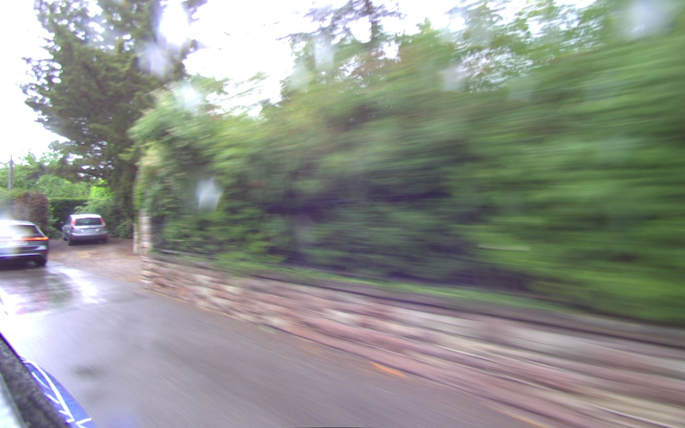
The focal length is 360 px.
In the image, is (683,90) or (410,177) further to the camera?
(410,177)

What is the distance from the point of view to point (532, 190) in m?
2.53

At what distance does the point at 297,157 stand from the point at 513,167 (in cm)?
226

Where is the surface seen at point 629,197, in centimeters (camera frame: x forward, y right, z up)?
(214, 176, 9)

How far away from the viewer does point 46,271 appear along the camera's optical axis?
36.9 ft

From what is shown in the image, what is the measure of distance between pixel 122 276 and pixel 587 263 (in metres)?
10.7

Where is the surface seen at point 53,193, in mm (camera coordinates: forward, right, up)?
(33938, -27037, 1792)

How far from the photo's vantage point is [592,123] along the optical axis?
2594 millimetres

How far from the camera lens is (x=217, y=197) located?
5431 millimetres

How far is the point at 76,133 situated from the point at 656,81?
19.8 meters

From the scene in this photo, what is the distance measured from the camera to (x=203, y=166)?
5.65m

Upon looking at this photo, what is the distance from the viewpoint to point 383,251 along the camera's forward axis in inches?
137

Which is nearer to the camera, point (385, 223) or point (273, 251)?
point (385, 223)

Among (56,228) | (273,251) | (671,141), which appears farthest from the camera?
(56,228)

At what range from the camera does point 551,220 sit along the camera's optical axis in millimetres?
2464

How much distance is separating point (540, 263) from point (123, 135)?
16.9 m

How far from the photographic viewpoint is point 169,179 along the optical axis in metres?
6.46

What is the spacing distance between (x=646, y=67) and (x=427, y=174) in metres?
1.52

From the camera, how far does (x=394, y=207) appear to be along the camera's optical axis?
11.2 feet

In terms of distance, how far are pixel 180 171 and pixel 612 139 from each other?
543cm

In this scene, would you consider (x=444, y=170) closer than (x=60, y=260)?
Yes

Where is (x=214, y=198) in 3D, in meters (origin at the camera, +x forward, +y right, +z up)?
(5.37, -1.84, 0.22)

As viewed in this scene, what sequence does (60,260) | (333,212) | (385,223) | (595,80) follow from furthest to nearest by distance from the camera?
1. (60,260)
2. (333,212)
3. (385,223)
4. (595,80)
